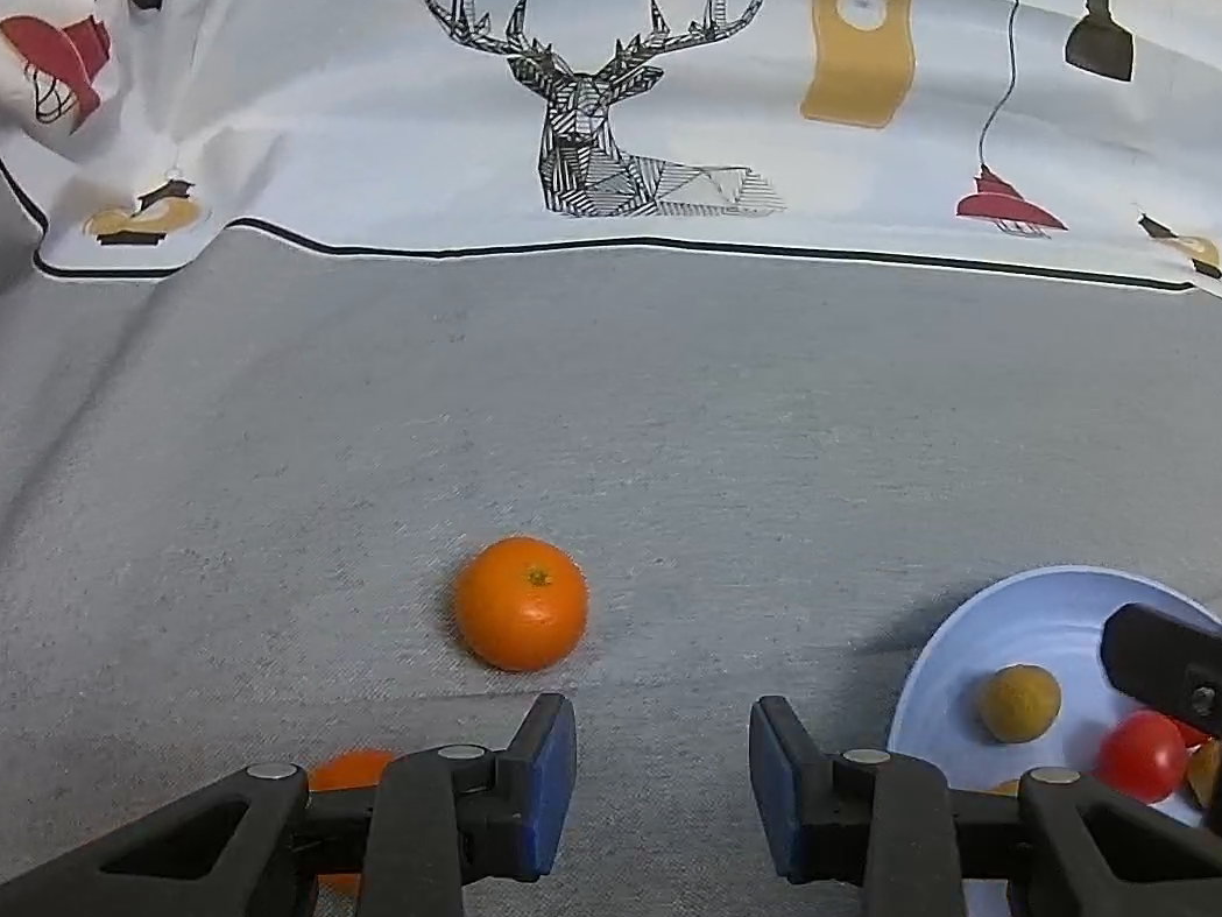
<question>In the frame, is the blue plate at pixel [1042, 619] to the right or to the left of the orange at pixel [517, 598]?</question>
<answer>right</answer>
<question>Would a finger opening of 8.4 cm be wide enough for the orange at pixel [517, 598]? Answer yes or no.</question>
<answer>yes</answer>
